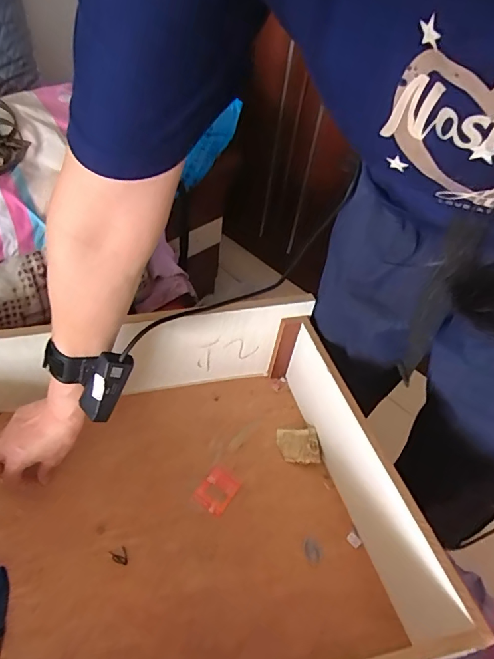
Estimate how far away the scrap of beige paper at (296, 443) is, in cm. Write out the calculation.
Opposite edges: (276, 445), (320, 445)
Real size ~ 6.0 cm
Apparent size = 320 - 276 = 44 px
Focal length ~ 440 px
Distance = focal length * real size / apparent size = 440 * 6.0 / 44 = 60.0 cm
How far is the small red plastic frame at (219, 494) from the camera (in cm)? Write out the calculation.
Opposite edges: (230, 472), (203, 508)
Real size ~ 5.7 cm
Apparent size = sqrt((230 - 203)**2 + (508 - 472)**2) = 45 px
Distance = focal length * real size / apparent size = 440 * 5.7 / 45 = 55.7 cm
